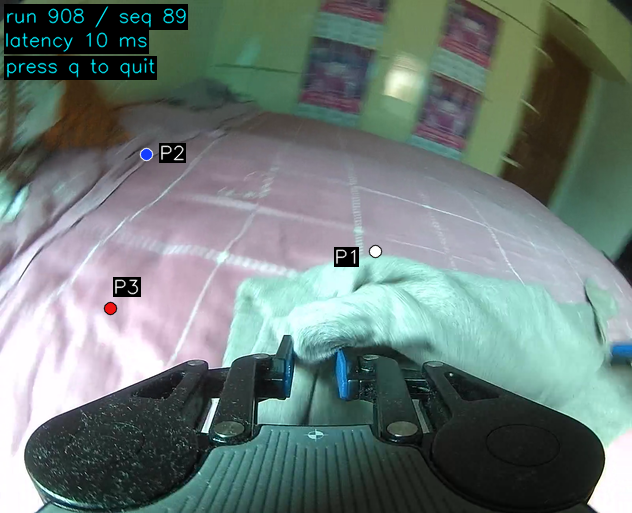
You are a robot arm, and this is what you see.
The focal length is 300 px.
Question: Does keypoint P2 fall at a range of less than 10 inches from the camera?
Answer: no

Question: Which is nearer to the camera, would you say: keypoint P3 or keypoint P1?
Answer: keypoint P3

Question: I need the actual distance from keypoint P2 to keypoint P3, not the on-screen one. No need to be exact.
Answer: 16 inches

